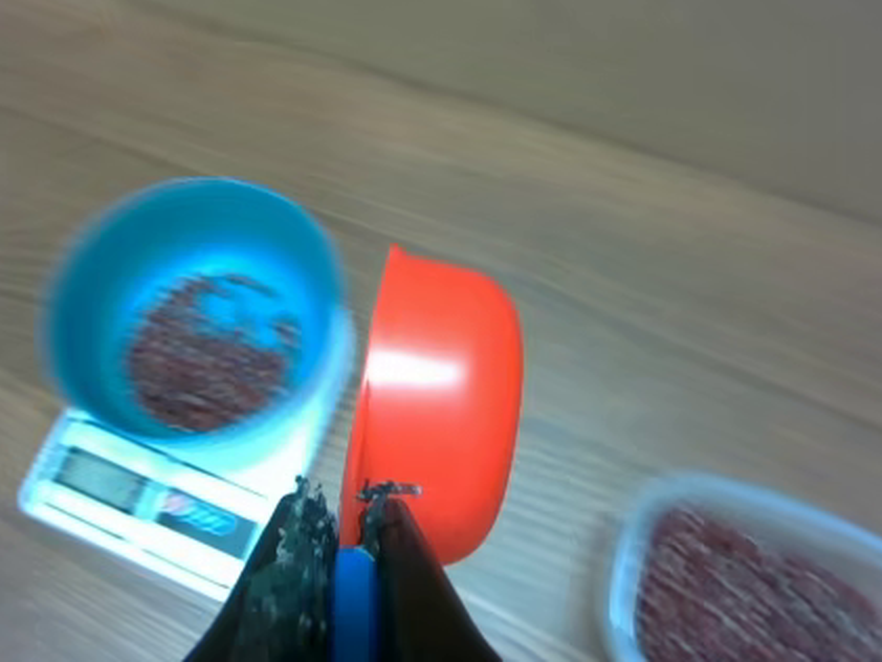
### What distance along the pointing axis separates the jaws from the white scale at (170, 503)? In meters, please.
0.248 meters.

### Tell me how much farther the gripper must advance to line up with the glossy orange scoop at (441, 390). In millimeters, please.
30 millimeters.

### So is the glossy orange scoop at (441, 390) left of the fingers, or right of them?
Right.

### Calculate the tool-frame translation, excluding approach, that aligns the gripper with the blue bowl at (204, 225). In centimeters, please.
Left by 10.6 centimeters; down by 8.0 centimeters.

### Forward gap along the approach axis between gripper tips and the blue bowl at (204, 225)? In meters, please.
0.349 meters.

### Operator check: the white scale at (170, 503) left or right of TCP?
Left.

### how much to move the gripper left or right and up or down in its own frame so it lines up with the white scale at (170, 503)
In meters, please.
Left by 0.119 meters; down by 0.224 meters.

